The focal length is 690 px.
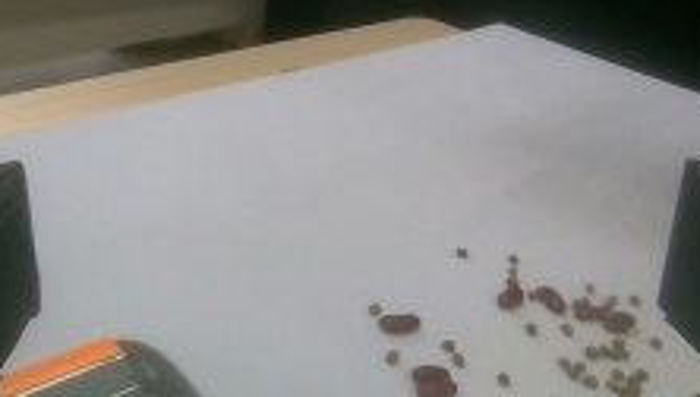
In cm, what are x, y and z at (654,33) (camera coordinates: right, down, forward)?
(39.6, -21.8, 92.1)

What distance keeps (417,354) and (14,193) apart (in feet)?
0.750

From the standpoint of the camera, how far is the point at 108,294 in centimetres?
29.1

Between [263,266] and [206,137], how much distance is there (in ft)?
0.434

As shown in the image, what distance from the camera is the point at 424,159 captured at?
44.0cm

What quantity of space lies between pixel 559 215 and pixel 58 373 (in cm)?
27.8

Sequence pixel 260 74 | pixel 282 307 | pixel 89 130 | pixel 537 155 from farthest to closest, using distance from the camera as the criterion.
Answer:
pixel 260 74, pixel 537 155, pixel 89 130, pixel 282 307

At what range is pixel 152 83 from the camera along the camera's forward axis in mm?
528

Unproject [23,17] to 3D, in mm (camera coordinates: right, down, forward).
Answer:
(-723, -400, 1424)

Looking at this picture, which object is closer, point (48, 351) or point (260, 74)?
point (48, 351)

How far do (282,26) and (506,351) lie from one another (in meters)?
1.518

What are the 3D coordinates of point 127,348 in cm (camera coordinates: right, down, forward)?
(-8.4, 5.6, 25.4)

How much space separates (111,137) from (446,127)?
0.743ft

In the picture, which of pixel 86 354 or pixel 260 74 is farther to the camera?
pixel 260 74

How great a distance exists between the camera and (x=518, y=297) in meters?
0.327

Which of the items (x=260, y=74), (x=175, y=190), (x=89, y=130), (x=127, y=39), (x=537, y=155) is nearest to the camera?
(x=175, y=190)

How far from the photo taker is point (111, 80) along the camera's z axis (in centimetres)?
52.6

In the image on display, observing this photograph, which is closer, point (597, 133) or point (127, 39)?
point (597, 133)

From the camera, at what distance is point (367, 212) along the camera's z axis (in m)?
0.377

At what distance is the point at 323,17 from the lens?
1.672m

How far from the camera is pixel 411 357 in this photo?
0.288 m

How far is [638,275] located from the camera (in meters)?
0.361

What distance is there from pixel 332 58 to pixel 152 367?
43.6 centimetres
